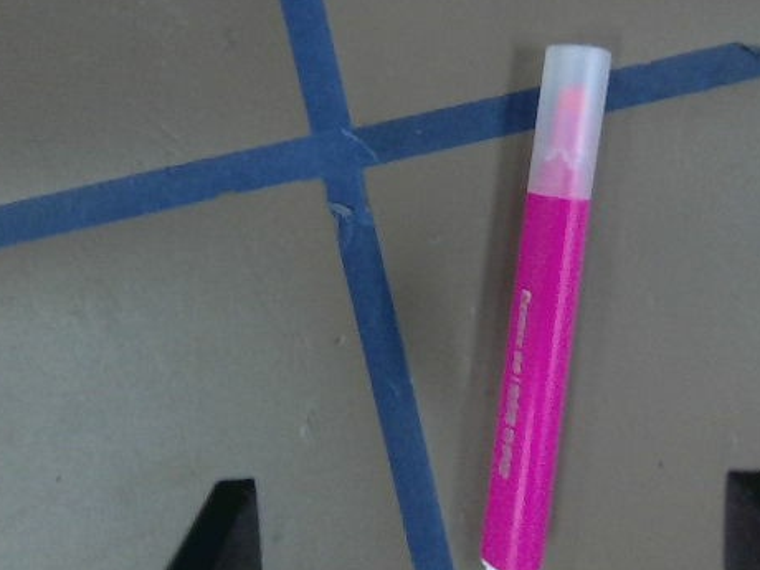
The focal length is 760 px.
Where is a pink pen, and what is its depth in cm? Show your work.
Location: (575, 70)
Endpoints: (512, 313), (574, 321)
Size in pixels = sqrt((574 - 512)**2 + (321 - 313)**2) = 63 px
Actual size ~ 1.5 cm
Depth = focal length * actual size / size in pixels = 760 * 1.5 / 63 = 18.1 cm
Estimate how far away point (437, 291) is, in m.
0.194
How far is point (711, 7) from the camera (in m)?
0.192
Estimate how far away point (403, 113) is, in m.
0.190
